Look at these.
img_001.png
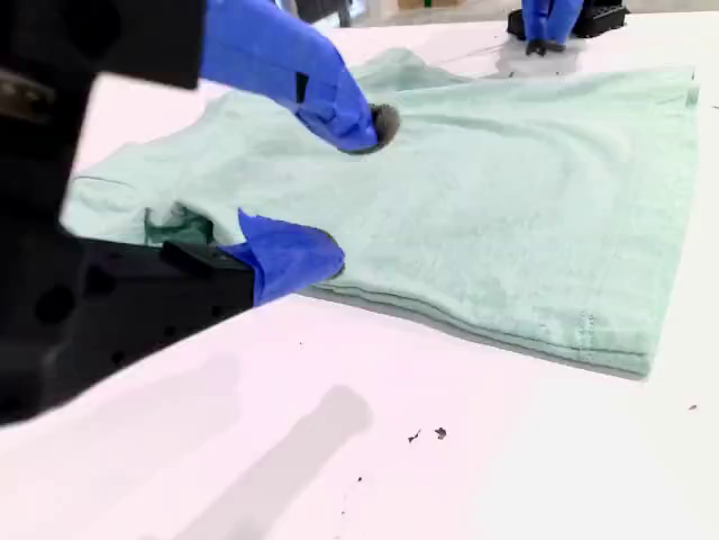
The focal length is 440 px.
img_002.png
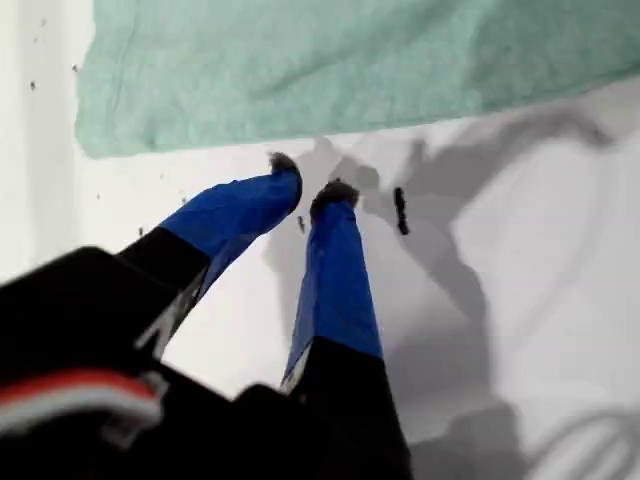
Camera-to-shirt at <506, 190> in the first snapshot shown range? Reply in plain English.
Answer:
I'd estimate 30.7 centimetres.
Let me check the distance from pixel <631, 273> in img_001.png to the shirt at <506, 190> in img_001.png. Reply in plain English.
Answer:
The distance is about 10.1 centimetres.
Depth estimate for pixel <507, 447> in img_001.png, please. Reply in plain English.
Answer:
I'd say 18.7 centimetres.
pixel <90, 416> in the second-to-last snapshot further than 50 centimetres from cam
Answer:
Nope.
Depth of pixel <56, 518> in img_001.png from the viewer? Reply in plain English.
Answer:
About 19.6 centimetres from the camera.
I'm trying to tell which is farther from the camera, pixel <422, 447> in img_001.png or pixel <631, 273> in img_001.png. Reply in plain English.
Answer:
Pixel <631, 273> in img_001.png is deeper.
